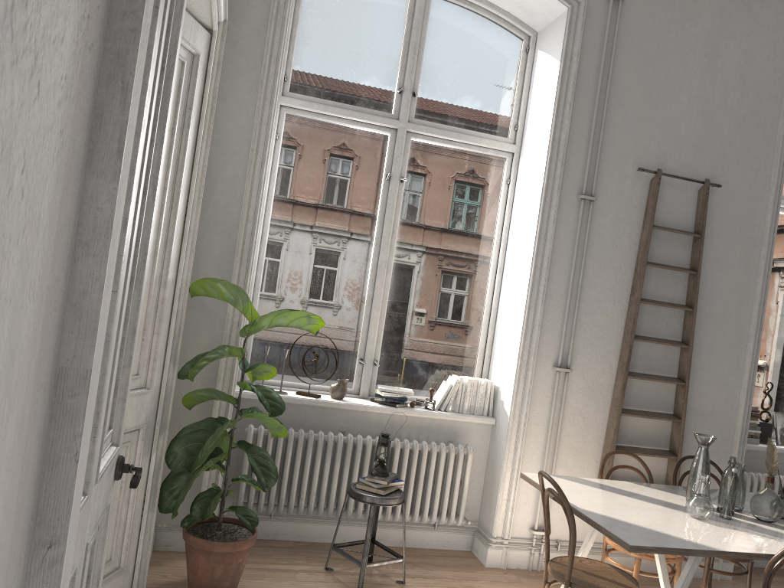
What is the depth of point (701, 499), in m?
3.37
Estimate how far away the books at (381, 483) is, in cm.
408.7
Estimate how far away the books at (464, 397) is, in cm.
477.5
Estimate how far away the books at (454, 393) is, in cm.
476.3
